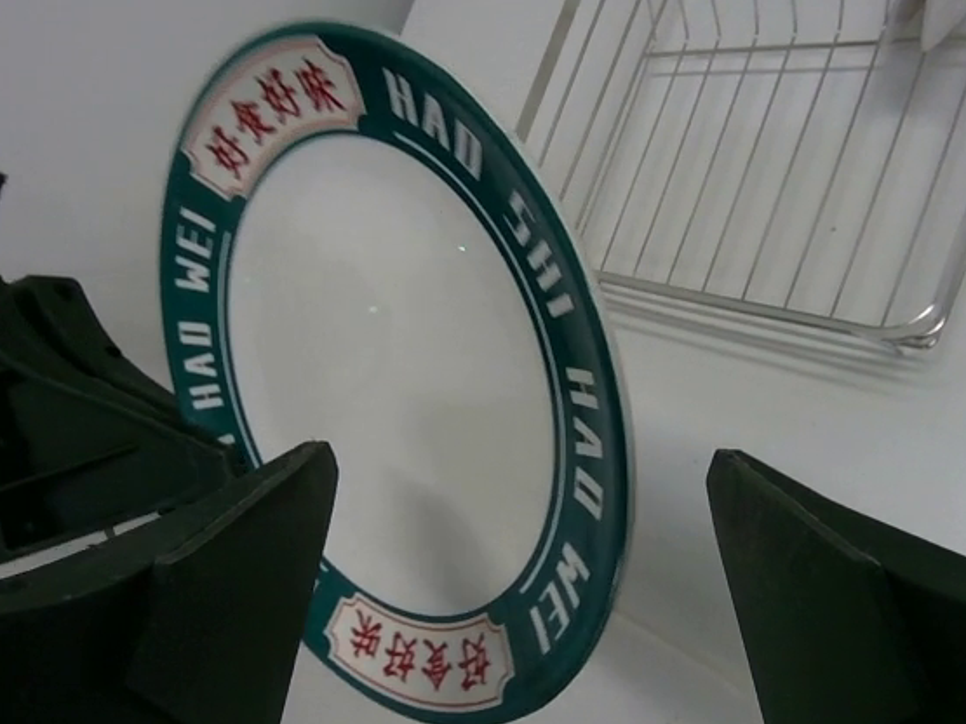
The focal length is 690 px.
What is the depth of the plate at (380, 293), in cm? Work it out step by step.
Actual span: about 17.0 cm
Opposite edges: (236, 52), (567, 684)
Span in the image = sqrt((567 - 236)^2 + (684 - 52)^2) = 713 px
Distance from the camera = focal length * actual span / span in the image = 690 * 17.0 / 713 = 16.5 cm
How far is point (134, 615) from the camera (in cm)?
7.4
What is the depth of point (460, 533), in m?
0.18
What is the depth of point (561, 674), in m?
0.15
